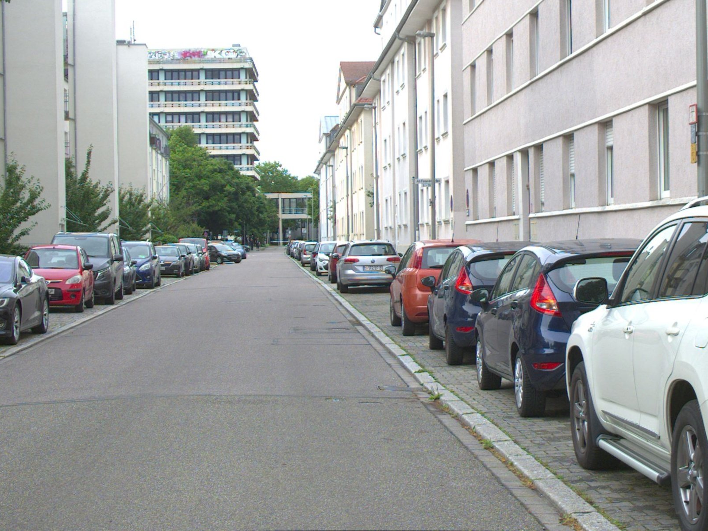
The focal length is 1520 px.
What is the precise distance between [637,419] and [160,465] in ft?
11.6

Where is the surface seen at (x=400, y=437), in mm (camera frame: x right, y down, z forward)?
(359, 1328, 11799)

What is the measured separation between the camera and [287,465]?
34.2 feet

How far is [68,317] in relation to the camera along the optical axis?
31551mm

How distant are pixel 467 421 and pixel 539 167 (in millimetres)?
23403

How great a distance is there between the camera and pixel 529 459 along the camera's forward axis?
10436 mm

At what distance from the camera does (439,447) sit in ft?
37.1

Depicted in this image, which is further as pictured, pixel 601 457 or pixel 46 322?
pixel 46 322

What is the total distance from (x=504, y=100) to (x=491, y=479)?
105 ft

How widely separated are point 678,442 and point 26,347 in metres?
16.9

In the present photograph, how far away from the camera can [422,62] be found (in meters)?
64.9

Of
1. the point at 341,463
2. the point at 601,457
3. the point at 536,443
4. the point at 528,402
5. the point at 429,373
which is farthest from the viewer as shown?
the point at 429,373

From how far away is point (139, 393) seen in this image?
50.0ft

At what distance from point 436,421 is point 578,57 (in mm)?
18800

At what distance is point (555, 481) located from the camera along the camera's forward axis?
374 inches

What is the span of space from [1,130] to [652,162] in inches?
1798

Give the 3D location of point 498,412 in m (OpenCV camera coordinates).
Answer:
(1.26, 1.27, 13.21)

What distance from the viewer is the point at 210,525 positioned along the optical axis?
8.20m

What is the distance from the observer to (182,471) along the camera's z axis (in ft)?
33.4

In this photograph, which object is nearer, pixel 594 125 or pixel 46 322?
pixel 46 322

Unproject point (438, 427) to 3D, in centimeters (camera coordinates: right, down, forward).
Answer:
(70, 133, 1252)

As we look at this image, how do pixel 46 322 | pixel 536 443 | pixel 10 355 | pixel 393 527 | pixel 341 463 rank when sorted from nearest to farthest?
pixel 393 527 → pixel 341 463 → pixel 536 443 → pixel 10 355 → pixel 46 322

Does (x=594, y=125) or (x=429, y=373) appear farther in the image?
(x=594, y=125)
